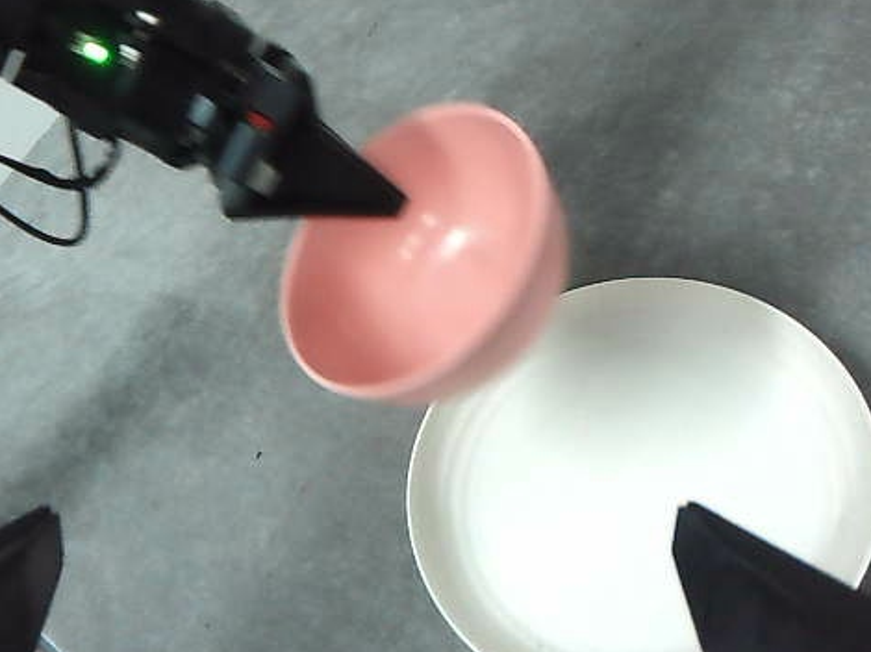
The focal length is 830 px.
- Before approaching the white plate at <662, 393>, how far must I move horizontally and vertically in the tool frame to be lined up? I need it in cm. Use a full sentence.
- The in-plane displacement from the gripper axis to the white plate at <662, 393> amounts to 14.1 centimetres right and 10.0 centimetres down.
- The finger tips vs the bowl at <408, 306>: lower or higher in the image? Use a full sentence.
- The finger tips are lower in the image.
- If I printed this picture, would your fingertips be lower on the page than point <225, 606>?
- No.
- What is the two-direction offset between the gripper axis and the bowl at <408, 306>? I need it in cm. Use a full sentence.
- To center the bowl at <408, 306> on the tool axis, the gripper moves 2.0 centimetres right and 6.1 centimetres down.
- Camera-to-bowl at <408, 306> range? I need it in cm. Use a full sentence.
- From where the picture was taken, the bowl at <408, 306> is about 39.7 centimetres away.
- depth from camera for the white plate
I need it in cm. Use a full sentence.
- The image puts the white plate at a depth of 40.0 centimetres.
